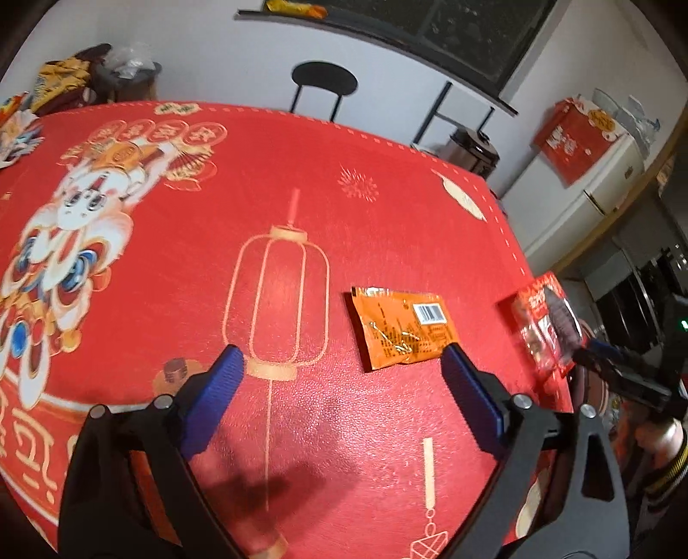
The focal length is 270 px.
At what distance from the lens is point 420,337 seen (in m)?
0.239

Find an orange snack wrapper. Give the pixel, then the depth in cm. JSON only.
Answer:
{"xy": [400, 329], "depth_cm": 23.7}

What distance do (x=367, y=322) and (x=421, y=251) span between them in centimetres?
14.1

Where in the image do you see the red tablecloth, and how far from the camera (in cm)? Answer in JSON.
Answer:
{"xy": [280, 172], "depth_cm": 32.7}

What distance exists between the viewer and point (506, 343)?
0.941 feet

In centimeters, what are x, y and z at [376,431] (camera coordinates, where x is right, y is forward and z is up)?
(2.6, 18.7, -12.5)

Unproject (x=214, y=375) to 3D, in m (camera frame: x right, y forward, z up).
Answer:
(-0.048, 0.086, -0.037)

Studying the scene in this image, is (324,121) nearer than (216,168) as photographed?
No

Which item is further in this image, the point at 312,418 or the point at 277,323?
the point at 277,323

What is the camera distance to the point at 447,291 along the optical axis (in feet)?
0.989

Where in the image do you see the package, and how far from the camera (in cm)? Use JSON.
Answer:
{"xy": [544, 323], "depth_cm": 27.2}

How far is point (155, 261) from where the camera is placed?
204 millimetres

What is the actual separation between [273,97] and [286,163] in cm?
98.3

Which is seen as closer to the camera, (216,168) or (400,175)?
(216,168)

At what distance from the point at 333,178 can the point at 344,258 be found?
0.141 metres

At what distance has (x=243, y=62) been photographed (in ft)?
2.664

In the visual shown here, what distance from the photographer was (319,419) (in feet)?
0.595

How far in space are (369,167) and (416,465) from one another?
405 mm

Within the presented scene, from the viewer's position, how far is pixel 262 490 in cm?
13.6

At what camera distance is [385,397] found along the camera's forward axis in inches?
8.15
